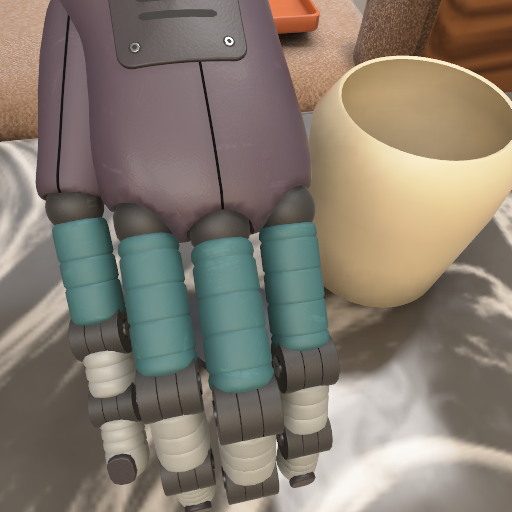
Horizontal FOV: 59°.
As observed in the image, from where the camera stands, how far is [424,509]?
8.08 inches

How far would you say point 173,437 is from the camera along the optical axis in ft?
0.381

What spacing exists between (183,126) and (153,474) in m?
0.167

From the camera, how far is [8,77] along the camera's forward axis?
835mm

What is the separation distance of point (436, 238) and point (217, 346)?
0.138 metres

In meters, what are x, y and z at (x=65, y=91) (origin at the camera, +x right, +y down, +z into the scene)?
(-0.051, -0.044, 0.119)

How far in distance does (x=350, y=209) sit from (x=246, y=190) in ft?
0.347

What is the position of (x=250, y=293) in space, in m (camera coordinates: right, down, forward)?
(-0.001, 0.010, 0.116)

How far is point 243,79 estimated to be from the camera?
119mm

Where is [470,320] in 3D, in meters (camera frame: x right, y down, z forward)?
(0.128, 0.039, 0.268)

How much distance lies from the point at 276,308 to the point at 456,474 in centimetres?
15.5

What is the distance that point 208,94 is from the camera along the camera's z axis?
0.116 meters

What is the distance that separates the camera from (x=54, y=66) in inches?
4.76

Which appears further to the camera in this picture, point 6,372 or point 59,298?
point 59,298

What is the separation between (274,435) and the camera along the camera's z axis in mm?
119

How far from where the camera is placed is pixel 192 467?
0.121 meters

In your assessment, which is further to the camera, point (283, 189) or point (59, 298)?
point (59, 298)

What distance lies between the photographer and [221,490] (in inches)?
8.11

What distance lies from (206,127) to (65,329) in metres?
0.182

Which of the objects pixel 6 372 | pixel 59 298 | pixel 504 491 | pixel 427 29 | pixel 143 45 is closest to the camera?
pixel 143 45

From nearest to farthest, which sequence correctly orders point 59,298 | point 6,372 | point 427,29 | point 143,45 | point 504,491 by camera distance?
point 143,45 → point 504,491 → point 6,372 → point 59,298 → point 427,29

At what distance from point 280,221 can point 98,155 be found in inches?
2.02
